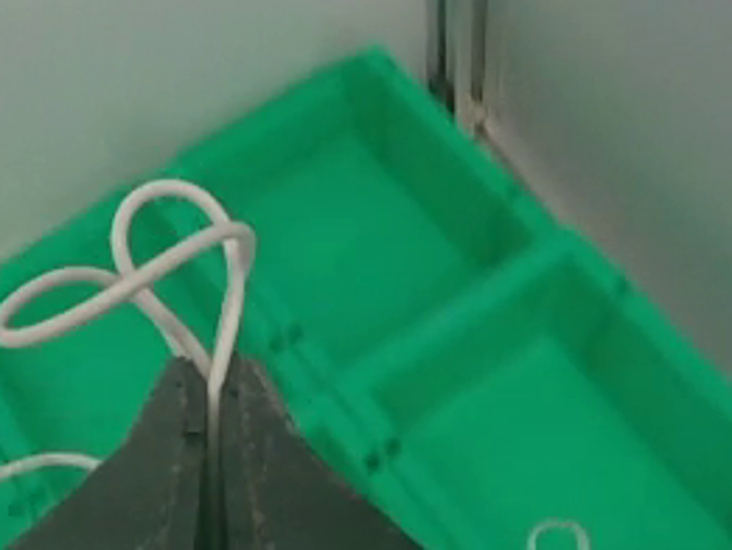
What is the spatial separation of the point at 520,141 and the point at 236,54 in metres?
0.173

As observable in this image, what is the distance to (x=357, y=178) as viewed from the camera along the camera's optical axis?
571 mm

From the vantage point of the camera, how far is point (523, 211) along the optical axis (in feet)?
1.545

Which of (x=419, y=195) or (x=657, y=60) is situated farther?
(x=419, y=195)

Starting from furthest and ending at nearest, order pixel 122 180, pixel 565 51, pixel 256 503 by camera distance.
pixel 122 180 > pixel 565 51 > pixel 256 503

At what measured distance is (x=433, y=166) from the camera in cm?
51.9

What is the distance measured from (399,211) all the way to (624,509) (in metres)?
0.178

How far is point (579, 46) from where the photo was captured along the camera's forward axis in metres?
0.513

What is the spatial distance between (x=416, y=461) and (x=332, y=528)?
32.9 centimetres

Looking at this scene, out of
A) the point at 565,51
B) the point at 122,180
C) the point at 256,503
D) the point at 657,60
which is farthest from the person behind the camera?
the point at 122,180

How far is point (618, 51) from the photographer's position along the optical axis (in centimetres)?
48.6

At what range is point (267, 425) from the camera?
11.6 centimetres

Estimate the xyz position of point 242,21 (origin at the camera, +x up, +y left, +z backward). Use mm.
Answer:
(123, 60, -524)

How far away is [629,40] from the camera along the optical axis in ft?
1.561

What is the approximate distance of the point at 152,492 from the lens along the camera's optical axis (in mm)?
95

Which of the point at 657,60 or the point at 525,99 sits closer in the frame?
the point at 657,60

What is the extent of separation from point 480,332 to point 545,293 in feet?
0.109

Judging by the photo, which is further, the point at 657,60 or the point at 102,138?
the point at 102,138

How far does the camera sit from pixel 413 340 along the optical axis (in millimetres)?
438

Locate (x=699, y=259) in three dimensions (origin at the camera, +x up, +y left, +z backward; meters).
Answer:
(0.007, -0.146, -0.505)

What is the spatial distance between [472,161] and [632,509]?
0.162 metres

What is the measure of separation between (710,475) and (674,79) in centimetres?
15.9

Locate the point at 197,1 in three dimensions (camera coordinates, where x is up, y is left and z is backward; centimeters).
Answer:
(12.7, 7.8, -50.0)
